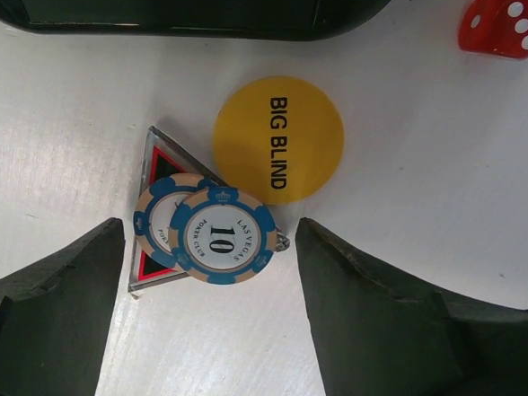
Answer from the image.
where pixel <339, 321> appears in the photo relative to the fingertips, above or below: below
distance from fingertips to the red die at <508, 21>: 11.4 centimeters
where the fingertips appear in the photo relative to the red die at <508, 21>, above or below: below
